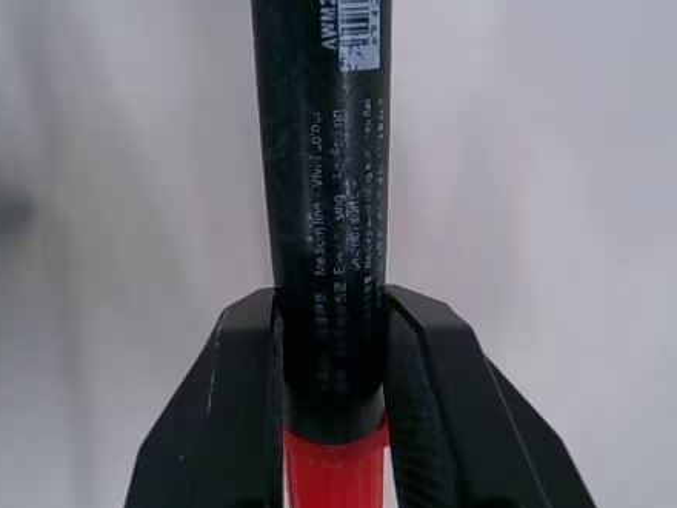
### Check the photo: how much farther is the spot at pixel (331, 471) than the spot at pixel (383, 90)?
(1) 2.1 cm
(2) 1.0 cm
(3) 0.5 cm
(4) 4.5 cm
1

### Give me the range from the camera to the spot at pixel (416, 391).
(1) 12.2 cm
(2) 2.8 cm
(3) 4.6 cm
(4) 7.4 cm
4

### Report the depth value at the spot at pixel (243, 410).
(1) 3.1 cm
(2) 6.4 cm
2

